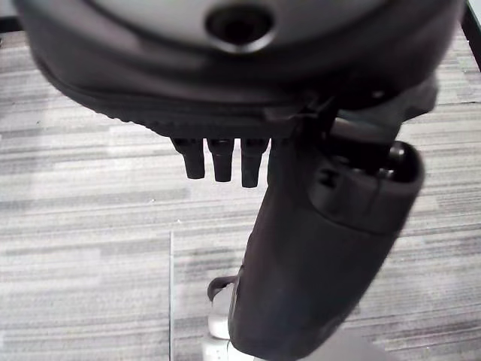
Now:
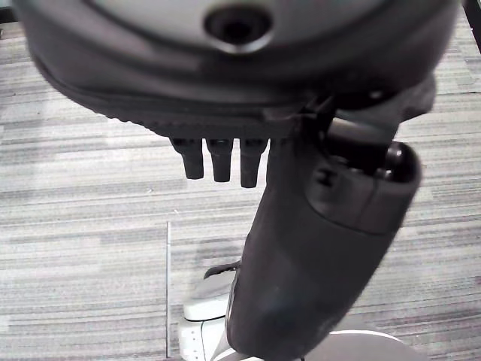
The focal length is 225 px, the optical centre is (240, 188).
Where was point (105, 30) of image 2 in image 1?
on the gripper
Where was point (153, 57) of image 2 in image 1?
on the gripper
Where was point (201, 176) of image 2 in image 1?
on the gripper
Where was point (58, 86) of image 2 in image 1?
on the gripper
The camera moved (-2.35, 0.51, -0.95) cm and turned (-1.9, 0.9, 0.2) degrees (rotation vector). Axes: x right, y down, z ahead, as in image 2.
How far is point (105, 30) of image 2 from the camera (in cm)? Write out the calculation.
Same point in image 1: it moves with the camera, so can't triangulate
Depth by eye ≈ 3.9 cm
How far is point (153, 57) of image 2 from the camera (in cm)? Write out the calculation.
Same point in image 1: it moves with the camera, so can't triangulate
Depth by eye ≈ 4.2 cm
